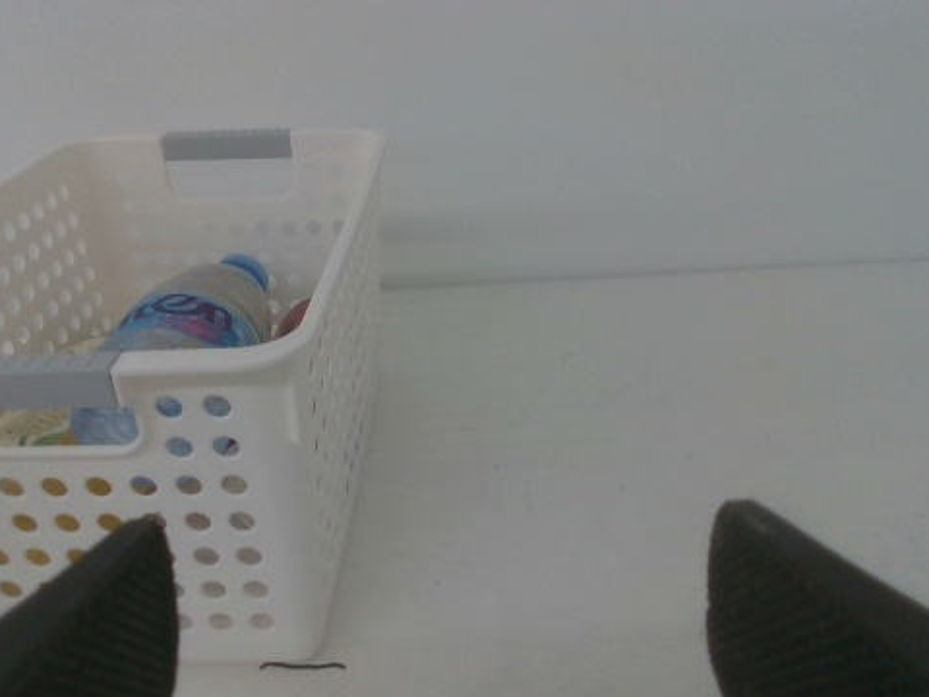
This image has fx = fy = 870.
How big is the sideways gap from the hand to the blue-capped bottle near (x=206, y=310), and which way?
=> left: 9.2 centimetres
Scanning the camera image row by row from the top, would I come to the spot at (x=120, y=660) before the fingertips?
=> no
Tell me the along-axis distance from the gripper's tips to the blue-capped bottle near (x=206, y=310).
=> approximately 25.3 centimetres
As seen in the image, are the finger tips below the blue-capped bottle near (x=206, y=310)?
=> yes
